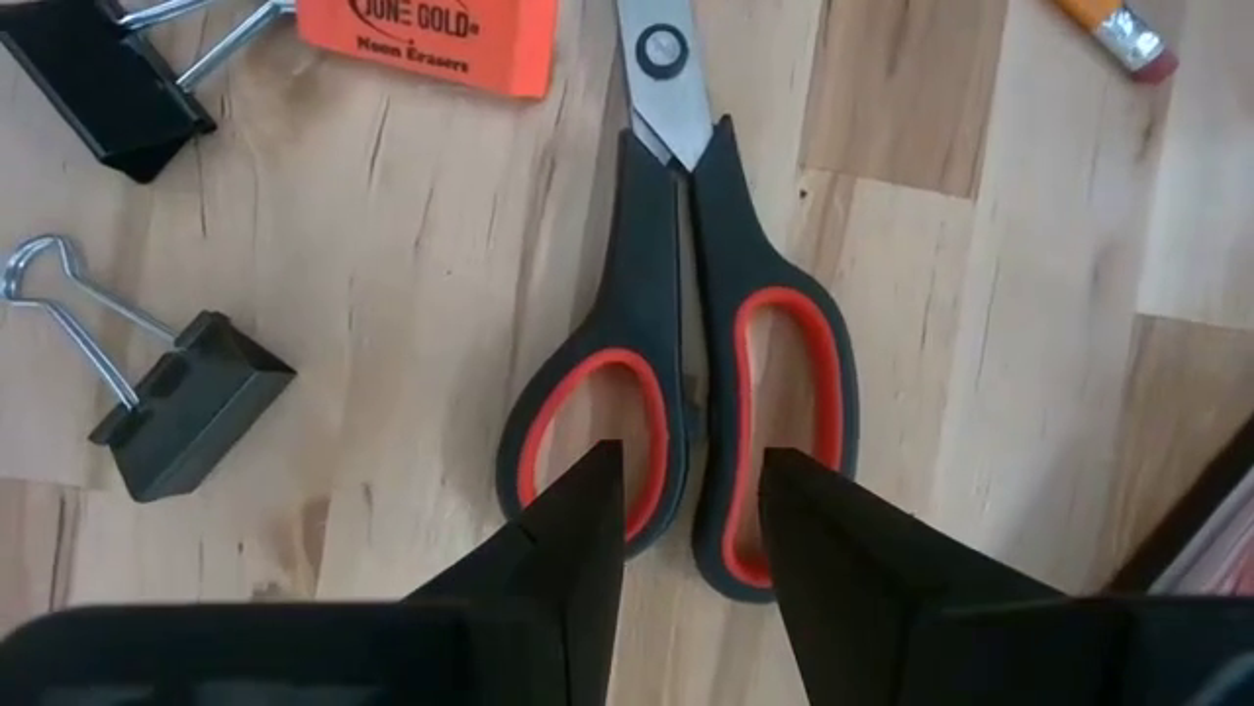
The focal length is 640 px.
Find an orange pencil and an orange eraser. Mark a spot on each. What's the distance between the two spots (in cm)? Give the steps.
Orange pencil: at (1111, 32), depth ≈ 14.1 cm
Orange eraser: at (477, 42), depth ≈ 12.6 cm
Gap across the image ≈ 13.9 cm
Depth gap = 14.1 − 12.6 = 1.5 cm
Straight-line distance = √(gap across the image² + depth gap²) = √(13.9² + 1.5²) = 14.0 cm
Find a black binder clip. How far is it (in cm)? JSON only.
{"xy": [216, 381], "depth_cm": 12.0}
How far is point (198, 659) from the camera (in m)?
0.035
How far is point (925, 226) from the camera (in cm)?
14.1
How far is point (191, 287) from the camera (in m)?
0.127
